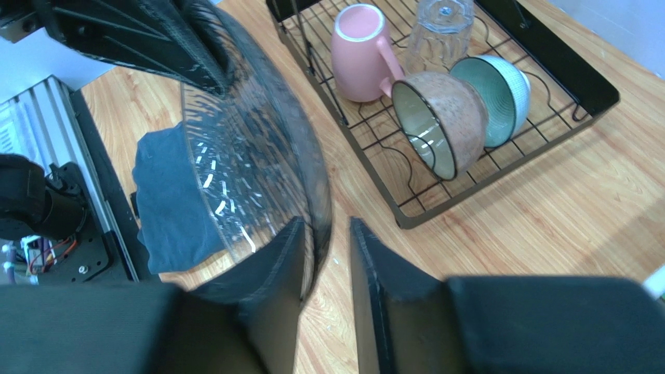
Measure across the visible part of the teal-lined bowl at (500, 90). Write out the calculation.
Physical size ≈ 9.3 cm
Edge pixels: (479, 55), (516, 132)
Size in pixels = √((516 - 479)² + (132 - 55)²) = 85 px
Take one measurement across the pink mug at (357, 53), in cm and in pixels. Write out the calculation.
Physical size ≈ 7.5 cm
Edge pixels: (331, 61), (391, 44)
Size in pixels = √((391 - 331)² + (61 - 44)²) = 62 px
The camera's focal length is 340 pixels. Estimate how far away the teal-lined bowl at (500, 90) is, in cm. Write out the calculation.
Distance from the camera = focal length · physical size / size in pixels = 340 · 9.3 / 85 = 37.2 cm
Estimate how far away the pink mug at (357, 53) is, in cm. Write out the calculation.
Distance from the camera = focal length · physical size / size in pixels = 340 · 7.5 / 62 = 41.1 cm
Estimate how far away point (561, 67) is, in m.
0.42
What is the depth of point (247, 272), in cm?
8.4
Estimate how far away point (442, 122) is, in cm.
32.0
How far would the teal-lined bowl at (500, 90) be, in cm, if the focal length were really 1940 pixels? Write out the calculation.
Distance from the camera = focal length · physical size / size in pixels = 1940 · 9.3 / 85 = 212.3 cm
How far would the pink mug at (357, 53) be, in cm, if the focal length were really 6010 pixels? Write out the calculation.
Distance from the camera = focal length · physical size / size in pixels = 6010 · 7.5 / 62 = 727.0 cm
